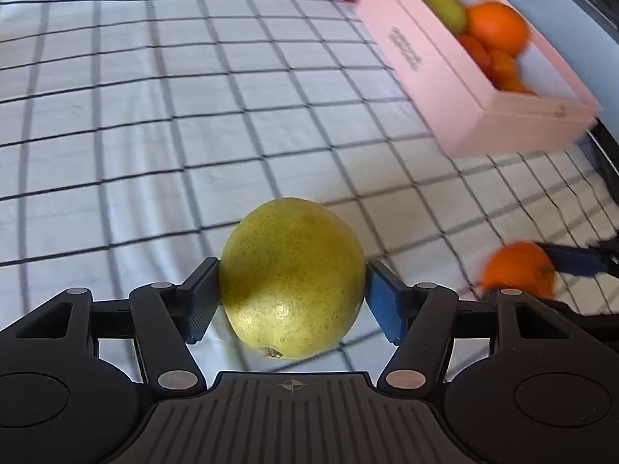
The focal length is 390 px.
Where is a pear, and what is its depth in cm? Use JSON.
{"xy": [292, 278], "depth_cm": 12.1}
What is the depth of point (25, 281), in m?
0.148
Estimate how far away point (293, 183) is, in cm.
22.5
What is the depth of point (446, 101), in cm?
27.0
